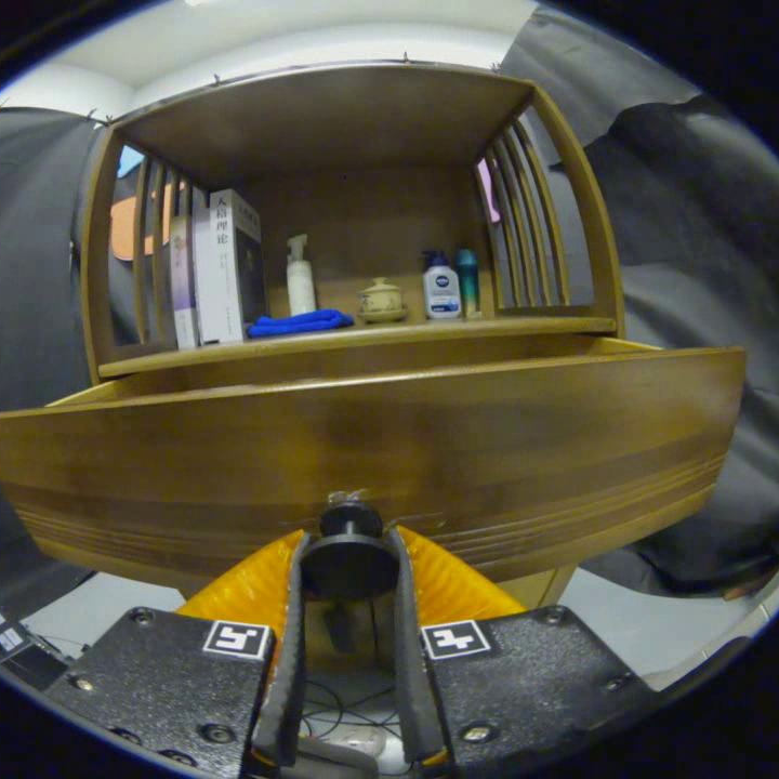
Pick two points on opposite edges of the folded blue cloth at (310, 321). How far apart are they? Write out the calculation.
Physical size ≈ 14.9 cm
Opposite edges: (248, 329), (351, 317)
Size in pixels = √((351 − 248)² + (329 − 317)²) = 104 px
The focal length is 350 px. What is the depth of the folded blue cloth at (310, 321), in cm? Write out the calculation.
Distance from the camera = focal length × physical size ÷ size in pixels = 350 × 14.9 ÷ 104 = 50.1 cm
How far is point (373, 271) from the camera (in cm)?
59.0
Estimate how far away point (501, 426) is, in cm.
11.7
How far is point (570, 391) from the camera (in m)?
0.113
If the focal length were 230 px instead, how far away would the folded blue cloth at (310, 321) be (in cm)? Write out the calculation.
Distance from the camera = focal length × physical size ÷ size in pixels = 230 × 14.9 ÷ 104 = 33.0 cm
